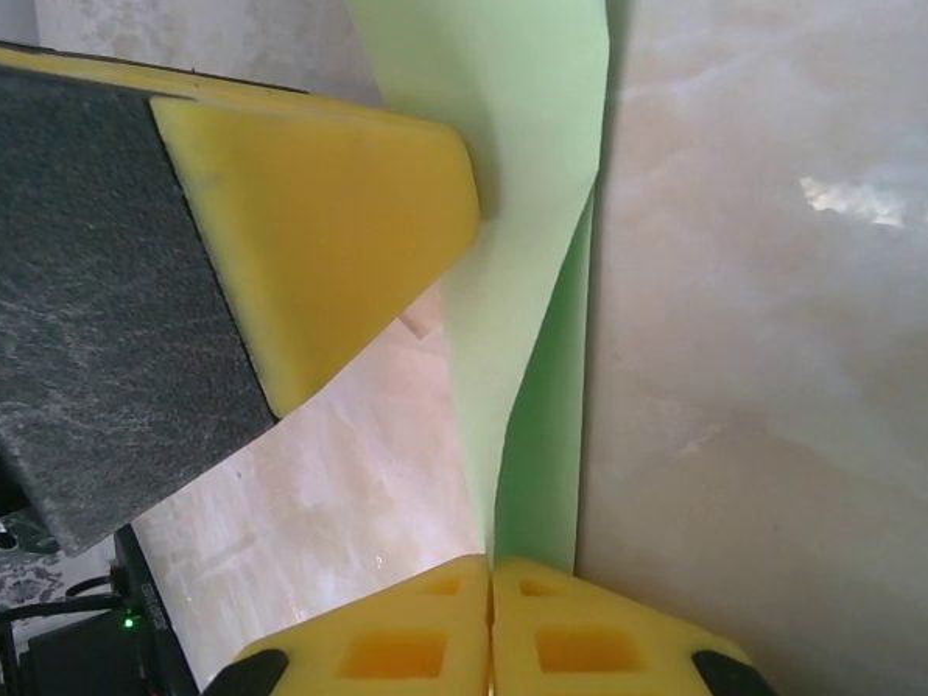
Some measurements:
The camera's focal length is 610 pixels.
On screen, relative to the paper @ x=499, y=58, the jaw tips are lower.
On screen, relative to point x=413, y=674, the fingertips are higher.
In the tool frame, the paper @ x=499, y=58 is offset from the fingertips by 0.00 metres to the right, 0.07 metres up and 0.02 metres forward.
